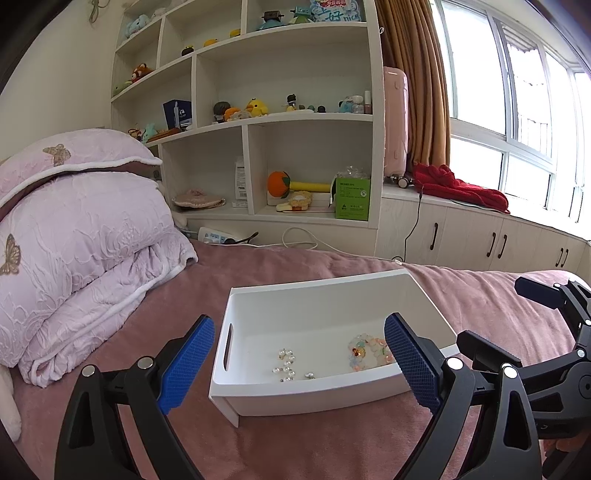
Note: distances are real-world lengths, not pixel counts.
I want to know how far the spot at <462, 268> is from the spot at <405, 205>. Tell me briefly. Answer: ~18.3 inches
Which one's nearer, the spot at <227, 362> or the spot at <249, 258>? Answer in a sentence. Answer: The spot at <227, 362> is in front.
What is the depth value of the spot at <365, 359>? Answer in a sentence. Answer: I'd estimate 12.4 inches.
please estimate depth for the spot at <326, 269>
Tell me briefly. Answer: 20.7 inches or so.
Distance from the spot at <227, 362> to the spot at <365, 359>? Answer in a sentence. Answer: That's roughly 8.0 inches.
